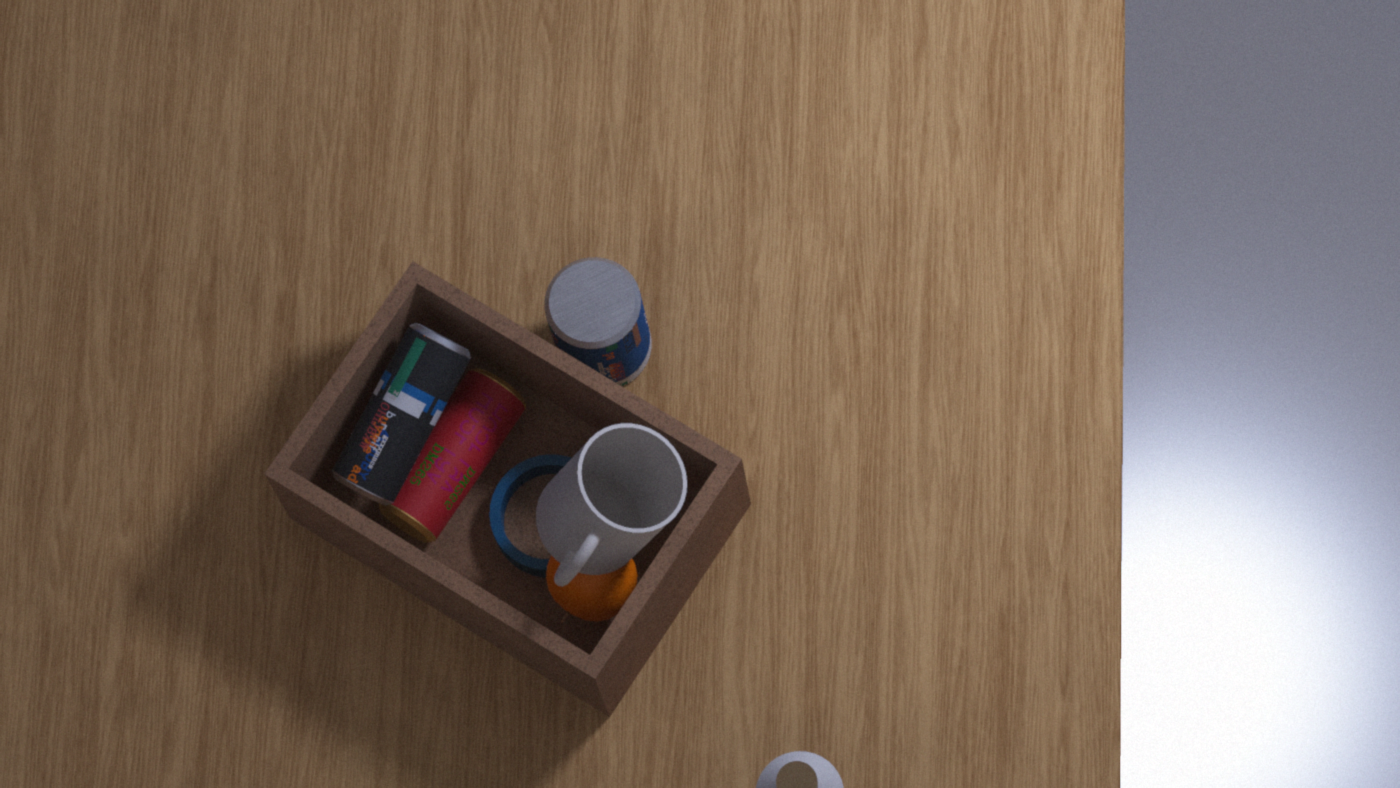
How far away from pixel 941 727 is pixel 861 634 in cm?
9.5

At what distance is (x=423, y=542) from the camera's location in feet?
10.830

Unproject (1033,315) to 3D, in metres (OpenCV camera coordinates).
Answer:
(0.261, -0.061, 3.327)

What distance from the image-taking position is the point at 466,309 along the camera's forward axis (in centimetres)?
323.3

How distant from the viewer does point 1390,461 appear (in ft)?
12.840

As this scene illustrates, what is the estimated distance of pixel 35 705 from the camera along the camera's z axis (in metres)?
3.285

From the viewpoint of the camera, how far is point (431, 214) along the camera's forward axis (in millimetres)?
3388

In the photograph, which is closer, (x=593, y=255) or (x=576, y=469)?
(x=576, y=469)

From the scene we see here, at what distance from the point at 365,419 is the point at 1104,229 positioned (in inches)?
23.71

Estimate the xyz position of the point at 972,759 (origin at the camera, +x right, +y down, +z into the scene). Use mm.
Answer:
(206, 277, 3221)

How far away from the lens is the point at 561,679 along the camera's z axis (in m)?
3.228

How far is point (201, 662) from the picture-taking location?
3.287m

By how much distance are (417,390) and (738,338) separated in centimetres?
27.4

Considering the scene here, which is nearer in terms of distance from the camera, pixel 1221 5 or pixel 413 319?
pixel 413 319

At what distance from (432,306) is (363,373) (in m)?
0.082

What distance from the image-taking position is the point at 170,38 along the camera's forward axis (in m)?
3.451

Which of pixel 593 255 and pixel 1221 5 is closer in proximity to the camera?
pixel 593 255

